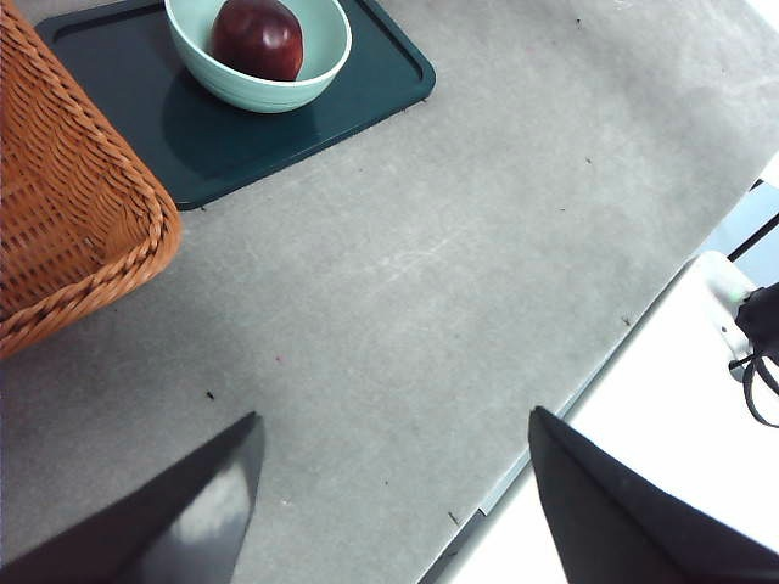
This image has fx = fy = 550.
(1) How far must the end effector move forward until its tips are level with the dark tray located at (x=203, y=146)?
Solution: Approx. 27.5 cm.
(2) How far must the end effector move forward until its tips are level with the bowl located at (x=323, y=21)?
Solution: Approx. 33.9 cm.
(3) How far must the end effector move forward until its tips are level with the apple?
Solution: Approx. 28.3 cm.
